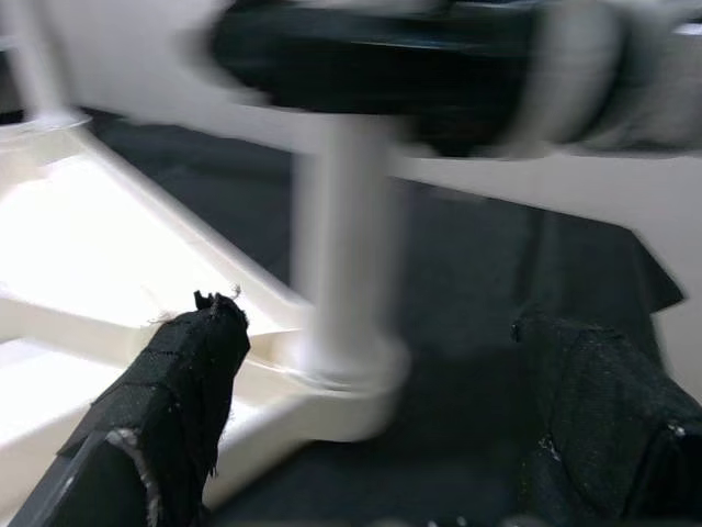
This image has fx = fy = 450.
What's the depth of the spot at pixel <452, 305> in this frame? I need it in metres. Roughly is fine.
It's about 0.35 metres away.

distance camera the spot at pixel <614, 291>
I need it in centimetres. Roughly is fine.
Depth: 38 centimetres.

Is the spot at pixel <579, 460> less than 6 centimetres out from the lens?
No

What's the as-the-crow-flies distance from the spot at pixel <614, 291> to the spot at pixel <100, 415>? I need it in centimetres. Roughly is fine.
41 centimetres or so.

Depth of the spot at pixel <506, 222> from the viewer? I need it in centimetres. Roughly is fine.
Roughly 47 centimetres from the viewpoint.

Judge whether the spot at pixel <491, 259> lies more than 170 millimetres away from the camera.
Yes

